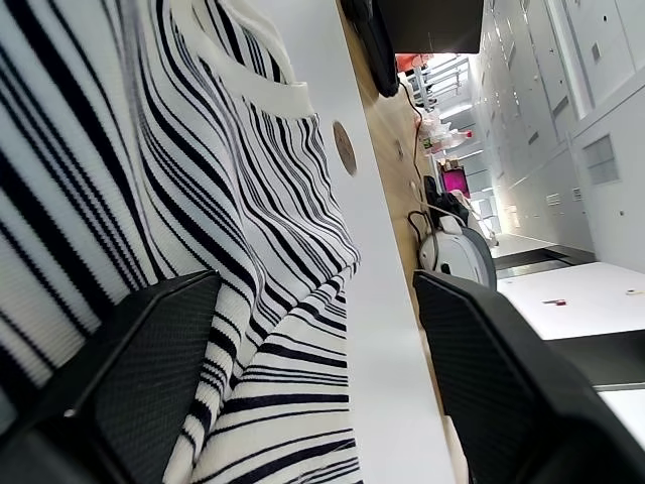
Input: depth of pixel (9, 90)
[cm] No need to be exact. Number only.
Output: 6
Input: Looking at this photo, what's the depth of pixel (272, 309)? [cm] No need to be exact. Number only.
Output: 13
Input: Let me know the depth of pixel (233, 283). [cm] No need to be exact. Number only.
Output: 11
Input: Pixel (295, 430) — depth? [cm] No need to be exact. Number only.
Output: 12
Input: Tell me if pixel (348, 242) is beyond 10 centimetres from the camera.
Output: yes
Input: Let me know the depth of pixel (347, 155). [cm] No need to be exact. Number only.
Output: 28
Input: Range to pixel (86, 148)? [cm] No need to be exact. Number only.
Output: 7
